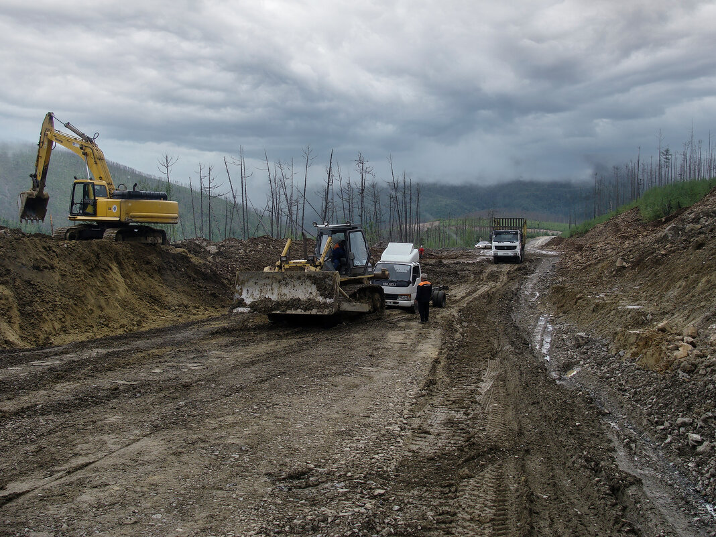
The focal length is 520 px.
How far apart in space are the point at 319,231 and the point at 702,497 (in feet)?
39.1

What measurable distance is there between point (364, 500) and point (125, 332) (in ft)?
36.6

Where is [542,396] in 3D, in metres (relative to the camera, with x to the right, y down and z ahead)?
(3.01, 2.09, 8.53)

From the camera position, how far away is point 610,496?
523 cm

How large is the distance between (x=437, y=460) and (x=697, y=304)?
303 inches

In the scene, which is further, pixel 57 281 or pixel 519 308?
pixel 519 308

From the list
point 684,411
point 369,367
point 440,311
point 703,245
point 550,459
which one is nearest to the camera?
point 550,459

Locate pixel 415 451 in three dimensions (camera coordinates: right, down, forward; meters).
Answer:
(0.67, 2.12, 6.05)

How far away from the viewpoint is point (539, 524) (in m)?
4.62

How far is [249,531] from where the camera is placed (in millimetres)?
4250

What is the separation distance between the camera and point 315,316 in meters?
14.4

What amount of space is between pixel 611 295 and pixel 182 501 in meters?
14.0

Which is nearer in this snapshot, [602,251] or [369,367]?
[369,367]

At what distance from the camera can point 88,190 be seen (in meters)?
18.6

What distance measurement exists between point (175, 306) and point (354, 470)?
13658 mm

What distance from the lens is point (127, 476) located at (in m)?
5.15

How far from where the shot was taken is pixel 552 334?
14.3 meters

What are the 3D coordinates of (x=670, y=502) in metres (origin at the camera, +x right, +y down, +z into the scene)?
(3.16, 2.37, 5.29)

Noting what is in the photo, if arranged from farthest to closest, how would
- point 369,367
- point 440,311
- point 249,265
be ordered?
point 249,265 > point 440,311 > point 369,367

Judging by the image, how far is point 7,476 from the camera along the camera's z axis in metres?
5.12

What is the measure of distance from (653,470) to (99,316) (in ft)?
45.8

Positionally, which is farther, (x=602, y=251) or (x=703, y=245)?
(x=602, y=251)

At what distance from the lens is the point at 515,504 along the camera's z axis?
4.94 m
